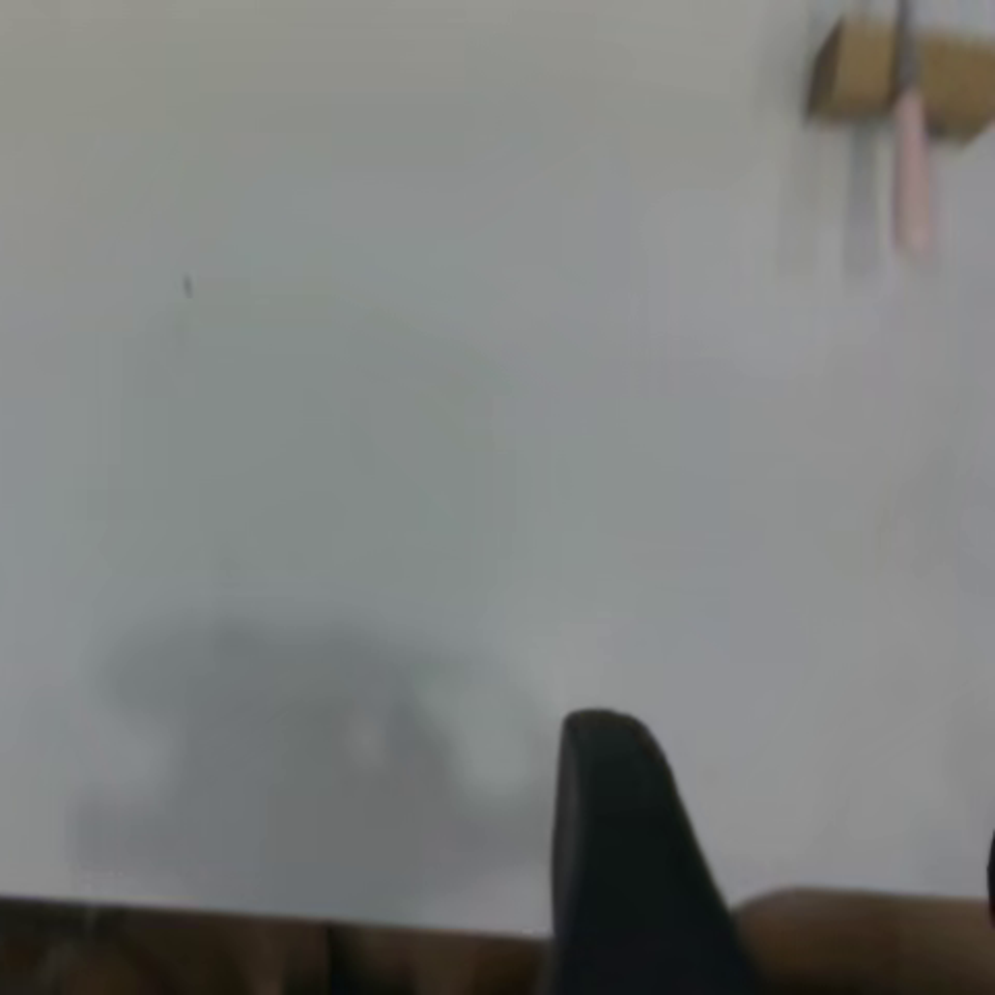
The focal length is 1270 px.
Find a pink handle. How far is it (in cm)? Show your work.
Pixel: (915, 218)
Endpoints: (912, 90), (915, 255)
Apparent size = √((915 - 912)² + (255 - 90)²) = 165 px
Physical size ≈ 5.9 cm
Distance from the camera = focal length · physical size / apparent size = 1270 · 5.9 / 165 = 45.4 cm
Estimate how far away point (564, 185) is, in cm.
49.3
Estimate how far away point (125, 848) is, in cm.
46.1
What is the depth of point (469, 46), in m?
0.51
